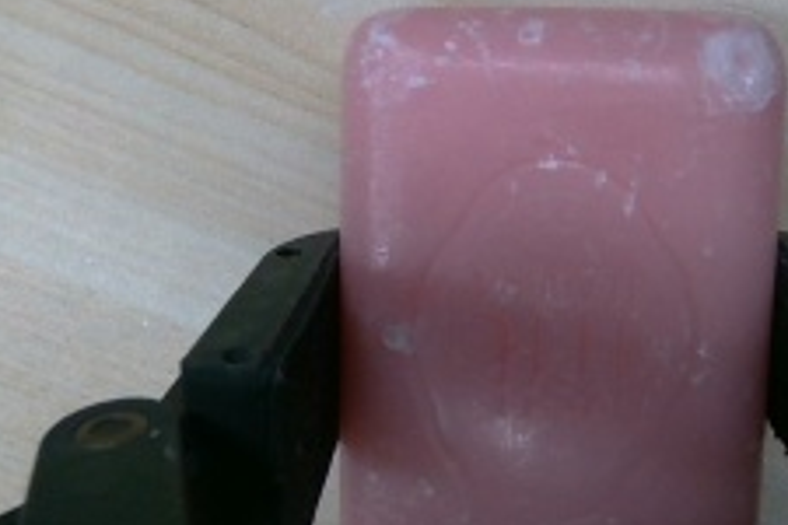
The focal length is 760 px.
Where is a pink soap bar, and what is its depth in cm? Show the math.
Pixel: (562, 159)
Edges: (345, 309), (765, 326)
Size in the image = sqrt((765 - 345)^2 + (326 - 309)^2) = 420 px
Physical size: about 4.6 cm
Depth = focal length * physical size / size in the image = 760 * 4.6 / 420 = 8.3 cm
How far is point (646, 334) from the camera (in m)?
0.082
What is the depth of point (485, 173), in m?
0.081
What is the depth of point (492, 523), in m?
0.085
